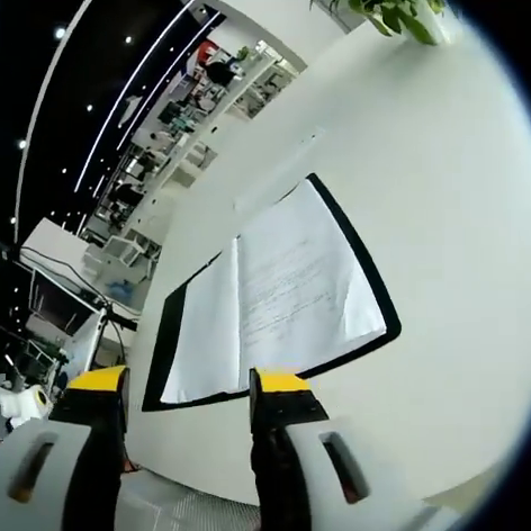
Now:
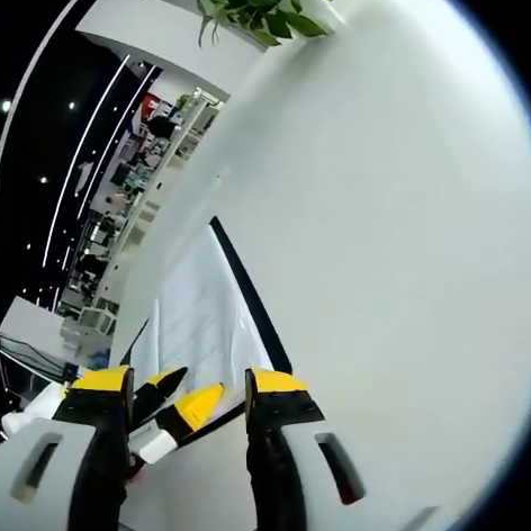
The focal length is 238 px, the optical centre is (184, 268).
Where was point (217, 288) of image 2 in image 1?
[324, 241]
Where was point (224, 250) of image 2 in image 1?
[329, 206]
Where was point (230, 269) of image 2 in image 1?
[338, 226]
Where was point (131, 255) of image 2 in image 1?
[175, 193]
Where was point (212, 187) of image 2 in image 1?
[302, 144]
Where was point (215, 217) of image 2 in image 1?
[313, 174]
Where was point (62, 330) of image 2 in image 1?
[85, 255]
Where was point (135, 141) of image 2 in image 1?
[189, 83]
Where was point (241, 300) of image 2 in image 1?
[353, 258]
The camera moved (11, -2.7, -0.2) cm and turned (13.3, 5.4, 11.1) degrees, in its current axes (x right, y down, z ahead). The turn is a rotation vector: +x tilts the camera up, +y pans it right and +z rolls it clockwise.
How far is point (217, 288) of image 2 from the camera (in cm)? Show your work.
Same point in image 1: (324, 241)
Lens distortion: too large to triangulate
Depth by eye ≈ 29.1 cm
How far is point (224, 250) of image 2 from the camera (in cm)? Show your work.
Same point in image 1: (329, 206)
Lens distortion: too large to triangulate
Depth by eye ≈ 32.6 cm
